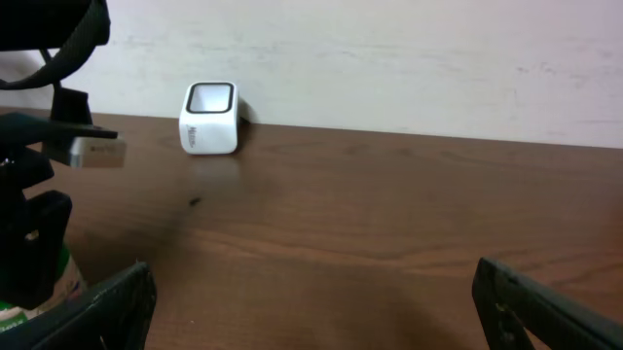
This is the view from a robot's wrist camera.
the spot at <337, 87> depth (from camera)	56.6 centimetres
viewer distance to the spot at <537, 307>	6.9 centimetres
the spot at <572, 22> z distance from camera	47.3 centimetres
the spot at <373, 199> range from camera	40.9 centimetres
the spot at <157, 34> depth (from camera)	55.7 centimetres
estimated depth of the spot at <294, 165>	48.3 centimetres
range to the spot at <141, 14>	54.3 centimetres
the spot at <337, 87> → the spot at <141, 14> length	36.3 centimetres
